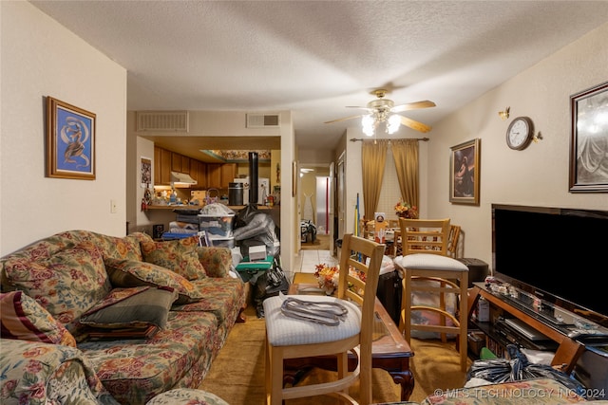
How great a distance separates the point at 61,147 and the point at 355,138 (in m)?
3.99

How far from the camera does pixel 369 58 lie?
2.47m

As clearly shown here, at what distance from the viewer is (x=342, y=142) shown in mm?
5730

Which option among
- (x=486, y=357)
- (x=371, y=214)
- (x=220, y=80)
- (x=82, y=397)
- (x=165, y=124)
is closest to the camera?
(x=82, y=397)

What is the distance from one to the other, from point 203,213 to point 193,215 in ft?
1.17

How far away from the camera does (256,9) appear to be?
186 cm

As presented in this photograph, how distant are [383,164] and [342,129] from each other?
0.94m

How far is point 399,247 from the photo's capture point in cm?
406

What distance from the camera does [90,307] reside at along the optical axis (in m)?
1.67

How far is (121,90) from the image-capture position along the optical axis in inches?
107

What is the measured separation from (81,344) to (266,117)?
10.6 ft

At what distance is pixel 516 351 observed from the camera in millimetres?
1654

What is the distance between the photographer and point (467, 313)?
2.40m

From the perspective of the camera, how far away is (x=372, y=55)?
7.93 ft

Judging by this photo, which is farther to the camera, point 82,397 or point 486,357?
point 486,357

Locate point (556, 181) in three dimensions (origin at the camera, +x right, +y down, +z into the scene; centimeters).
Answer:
(205, -17, 237)

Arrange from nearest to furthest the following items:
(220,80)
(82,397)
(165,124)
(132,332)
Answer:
1. (82,397)
2. (132,332)
3. (220,80)
4. (165,124)

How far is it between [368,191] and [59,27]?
4.21 m

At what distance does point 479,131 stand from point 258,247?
119 inches

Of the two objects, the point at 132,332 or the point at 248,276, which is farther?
the point at 248,276

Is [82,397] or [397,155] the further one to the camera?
[397,155]

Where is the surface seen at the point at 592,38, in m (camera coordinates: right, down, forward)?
(2.03, -1.16, 2.05)

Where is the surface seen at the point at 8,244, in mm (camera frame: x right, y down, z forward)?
(-1728, 244, 1700)
